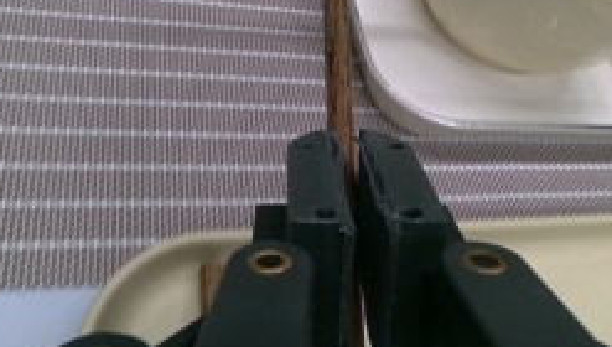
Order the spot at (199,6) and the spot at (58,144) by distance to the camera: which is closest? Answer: The spot at (58,144) is the nearer one.
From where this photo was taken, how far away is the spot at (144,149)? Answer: That's 173 millimetres.
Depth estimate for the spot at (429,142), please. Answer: About 208 millimetres from the camera.
